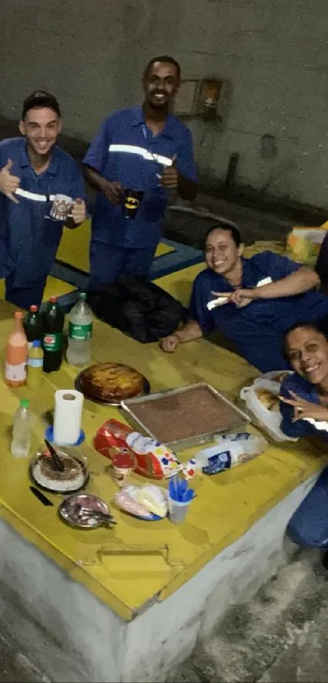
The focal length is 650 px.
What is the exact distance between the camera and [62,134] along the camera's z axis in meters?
7.39

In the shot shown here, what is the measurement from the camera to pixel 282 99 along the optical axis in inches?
226

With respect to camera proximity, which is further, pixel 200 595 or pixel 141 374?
pixel 141 374

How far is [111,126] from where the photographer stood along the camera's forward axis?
321 centimetres

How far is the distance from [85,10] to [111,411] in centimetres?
589

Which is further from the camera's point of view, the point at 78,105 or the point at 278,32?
the point at 78,105

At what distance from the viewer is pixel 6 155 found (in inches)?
109

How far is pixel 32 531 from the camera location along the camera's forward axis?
1644 mm

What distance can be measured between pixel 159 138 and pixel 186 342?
3.82ft

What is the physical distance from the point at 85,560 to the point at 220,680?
22.0 inches

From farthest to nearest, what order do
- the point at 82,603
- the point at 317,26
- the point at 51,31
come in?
the point at 51,31, the point at 317,26, the point at 82,603

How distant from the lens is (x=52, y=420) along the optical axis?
6.77ft

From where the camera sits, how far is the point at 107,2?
6539 millimetres

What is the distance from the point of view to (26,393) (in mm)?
2191

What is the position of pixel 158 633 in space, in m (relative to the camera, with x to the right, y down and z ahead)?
(-0.01, 0.73, 1.62)

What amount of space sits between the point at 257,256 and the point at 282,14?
146 inches

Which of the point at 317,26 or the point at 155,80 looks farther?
the point at 317,26

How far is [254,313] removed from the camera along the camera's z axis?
2736 mm

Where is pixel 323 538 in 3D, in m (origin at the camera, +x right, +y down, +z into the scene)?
(0.54, 0.66, 2.18)

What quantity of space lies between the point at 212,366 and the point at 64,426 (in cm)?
77

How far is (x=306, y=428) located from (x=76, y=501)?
0.77m

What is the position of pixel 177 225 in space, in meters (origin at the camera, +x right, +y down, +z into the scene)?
(0.11, -0.96, 5.35)

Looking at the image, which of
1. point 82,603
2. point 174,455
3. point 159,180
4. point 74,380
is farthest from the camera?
point 159,180
